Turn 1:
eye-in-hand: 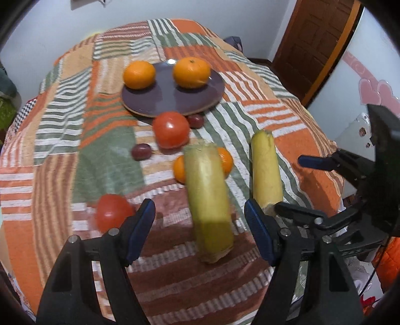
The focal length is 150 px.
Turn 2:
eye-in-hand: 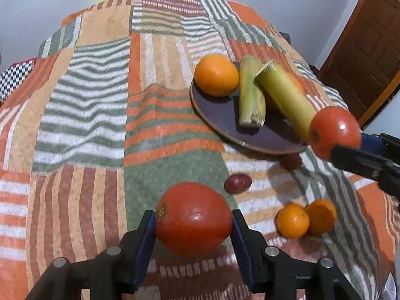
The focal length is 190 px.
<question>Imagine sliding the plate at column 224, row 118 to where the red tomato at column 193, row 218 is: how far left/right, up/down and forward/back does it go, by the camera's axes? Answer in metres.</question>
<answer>Left by 0.039 meters, down by 0.087 meters and back by 0.140 meters.</answer>
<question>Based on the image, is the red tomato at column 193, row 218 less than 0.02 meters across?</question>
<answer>No.</answer>
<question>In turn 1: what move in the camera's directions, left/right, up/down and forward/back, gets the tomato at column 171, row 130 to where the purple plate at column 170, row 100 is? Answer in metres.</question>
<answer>Left by 0.018 meters, up by 0.069 meters and forward by 0.073 meters.</answer>
